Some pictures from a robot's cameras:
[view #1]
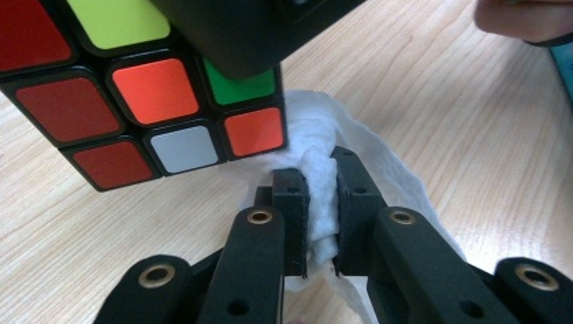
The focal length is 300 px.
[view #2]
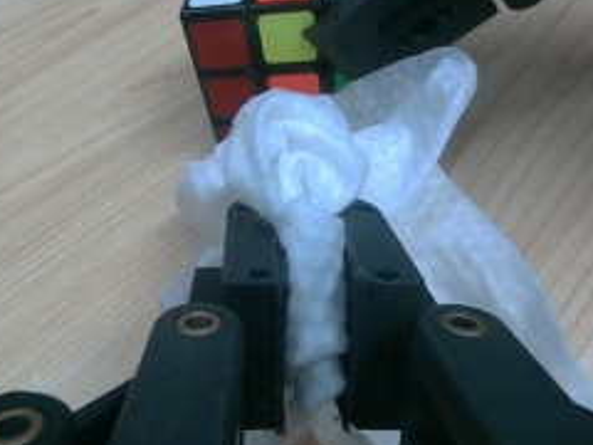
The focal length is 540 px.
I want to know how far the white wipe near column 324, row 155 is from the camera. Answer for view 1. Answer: 0.110 m from the camera.
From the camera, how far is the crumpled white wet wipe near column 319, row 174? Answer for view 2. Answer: The crumpled white wet wipe near column 319, row 174 sits about 0.098 m away.
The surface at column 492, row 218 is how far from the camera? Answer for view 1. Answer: Somewhere near 0.142 m.
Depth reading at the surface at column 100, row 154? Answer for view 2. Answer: Estimated at 0.183 m.
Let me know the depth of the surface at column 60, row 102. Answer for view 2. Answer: Roughly 0.199 m from the viewpoint.
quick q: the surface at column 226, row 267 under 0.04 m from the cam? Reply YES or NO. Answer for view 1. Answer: NO.
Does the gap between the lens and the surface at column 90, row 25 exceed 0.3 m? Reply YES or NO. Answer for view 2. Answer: NO.
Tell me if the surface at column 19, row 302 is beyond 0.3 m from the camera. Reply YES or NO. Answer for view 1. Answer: NO.
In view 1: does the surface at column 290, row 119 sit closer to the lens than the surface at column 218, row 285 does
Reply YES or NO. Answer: NO.
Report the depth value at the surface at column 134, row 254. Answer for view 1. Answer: 0.142 m or so.
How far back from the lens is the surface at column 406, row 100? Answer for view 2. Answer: Depth: 0.124 m.
